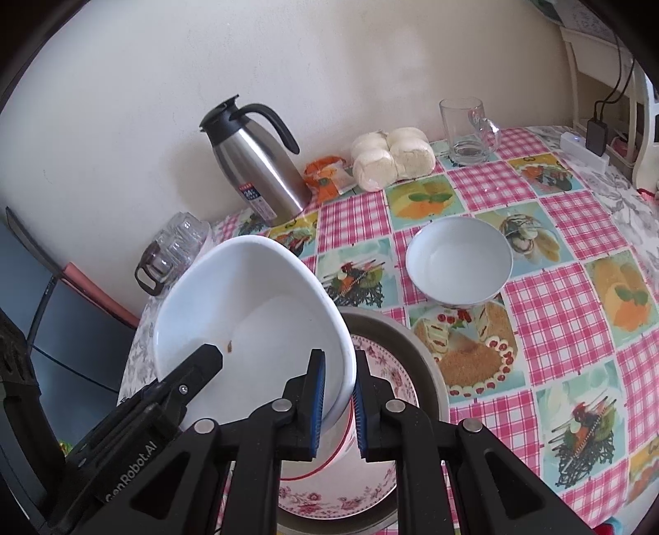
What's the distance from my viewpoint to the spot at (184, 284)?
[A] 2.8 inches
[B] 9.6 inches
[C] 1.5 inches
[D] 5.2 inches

[D]

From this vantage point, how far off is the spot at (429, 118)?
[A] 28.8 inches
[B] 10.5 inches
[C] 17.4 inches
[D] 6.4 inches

[C]

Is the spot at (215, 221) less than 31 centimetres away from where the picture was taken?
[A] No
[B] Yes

[A]

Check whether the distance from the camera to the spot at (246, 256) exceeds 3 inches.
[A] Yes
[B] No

[A]

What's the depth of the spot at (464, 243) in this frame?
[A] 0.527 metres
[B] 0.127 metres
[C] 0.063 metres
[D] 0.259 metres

[D]

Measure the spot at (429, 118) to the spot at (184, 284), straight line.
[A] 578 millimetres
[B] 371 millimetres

[A]

